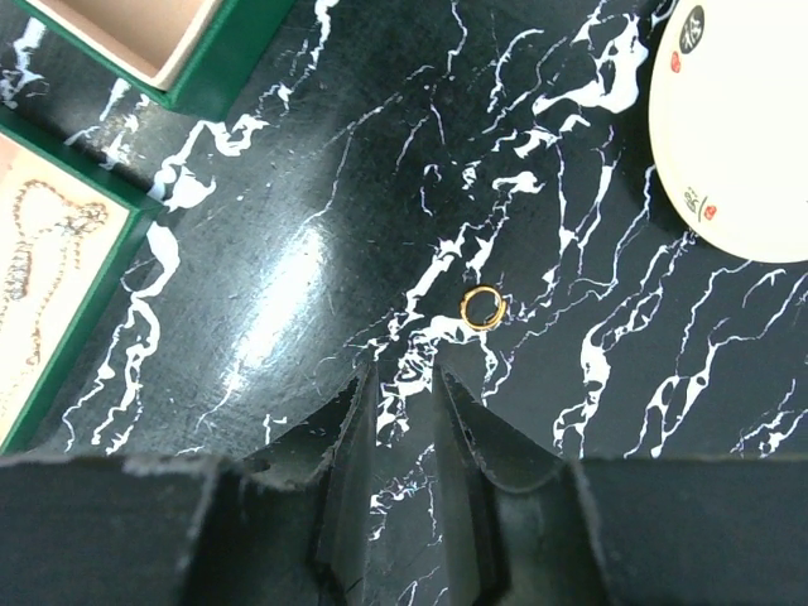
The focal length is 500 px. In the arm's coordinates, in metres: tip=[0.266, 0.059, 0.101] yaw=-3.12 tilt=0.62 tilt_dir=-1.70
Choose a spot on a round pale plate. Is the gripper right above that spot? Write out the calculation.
Round pale plate: pixel (727, 114)
Where the gripper would land: (385, 299)
Gap right in the picture ≈ 0.160 m
Gap up in the picture ≈ 0.085 m
Picture right, in the arm's axes = (cos(yaw), sin(yaw)) = (cos(-3.12), sin(-3.12)) = (-1.000, -0.022)
Picture up, in the arm's axes = (-sin(yaw), cos(yaw)) = (0.022, -1.000)
Move = gap right × picture right + gap up × picture up = 0.160 × (-1.000, -0.022) + 0.085 × (0.022, -1.000) = (-0.158, -0.089) m
Target = tip + move = (0.266, 0.059) + (-0.158, -0.089) = (0.108, -0.030) m
Length of the move = √((-0.158)² + (-0.089)²) = 0.181 m
Lined up (within 0.02 m)? 0.181 ≥ 0.02, so no
